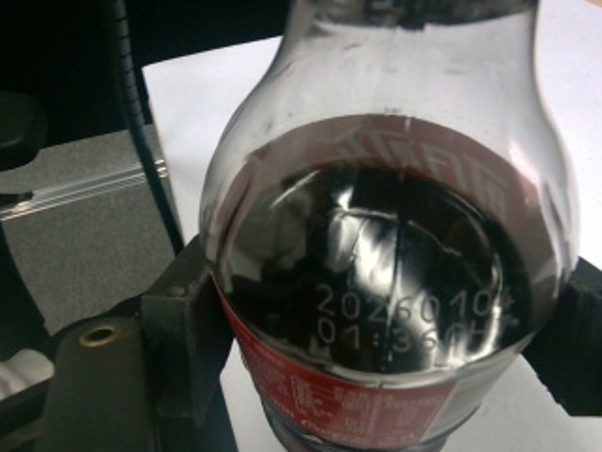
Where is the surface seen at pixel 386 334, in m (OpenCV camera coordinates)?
(0.013, 0.017, 0.063)

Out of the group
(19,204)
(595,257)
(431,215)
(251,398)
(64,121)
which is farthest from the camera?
(19,204)

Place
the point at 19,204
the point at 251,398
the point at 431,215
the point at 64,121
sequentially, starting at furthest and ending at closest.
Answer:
the point at 19,204 > the point at 64,121 > the point at 251,398 > the point at 431,215

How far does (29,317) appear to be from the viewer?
0.394 meters

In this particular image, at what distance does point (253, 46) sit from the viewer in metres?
0.415

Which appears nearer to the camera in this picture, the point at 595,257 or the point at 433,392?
the point at 433,392

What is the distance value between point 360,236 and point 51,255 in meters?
1.184

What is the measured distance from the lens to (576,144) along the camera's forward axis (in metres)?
0.286

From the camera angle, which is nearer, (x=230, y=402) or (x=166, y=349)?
(x=166, y=349)

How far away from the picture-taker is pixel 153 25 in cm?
85.0

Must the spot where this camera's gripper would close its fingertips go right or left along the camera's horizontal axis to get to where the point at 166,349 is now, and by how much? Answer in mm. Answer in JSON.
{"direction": "left", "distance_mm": 41}

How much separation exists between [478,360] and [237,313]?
0.041m

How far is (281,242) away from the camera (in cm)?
6.8

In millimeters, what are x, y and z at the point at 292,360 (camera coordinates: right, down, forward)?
(-1, 22, 67)

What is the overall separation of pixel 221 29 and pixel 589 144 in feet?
2.604

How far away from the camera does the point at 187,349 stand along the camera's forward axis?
0.075 metres

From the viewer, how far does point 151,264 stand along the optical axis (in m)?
1.012

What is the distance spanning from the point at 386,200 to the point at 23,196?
1.417 m

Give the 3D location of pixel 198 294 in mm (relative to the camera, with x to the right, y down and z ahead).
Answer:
(-19, 13, 77)

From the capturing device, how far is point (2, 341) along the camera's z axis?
1.272 ft

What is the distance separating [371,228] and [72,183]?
1.362 m

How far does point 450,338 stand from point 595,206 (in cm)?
24.7

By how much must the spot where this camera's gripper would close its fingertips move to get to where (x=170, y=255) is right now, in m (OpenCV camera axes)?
(-0.335, 0.065, 0.917)

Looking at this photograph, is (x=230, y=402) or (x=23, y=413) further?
(x=230, y=402)

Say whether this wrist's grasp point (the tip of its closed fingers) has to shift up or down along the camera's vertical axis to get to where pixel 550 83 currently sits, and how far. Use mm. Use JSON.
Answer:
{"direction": "up", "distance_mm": 131}

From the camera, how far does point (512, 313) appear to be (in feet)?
0.215

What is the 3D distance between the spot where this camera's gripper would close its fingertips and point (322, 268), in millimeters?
48
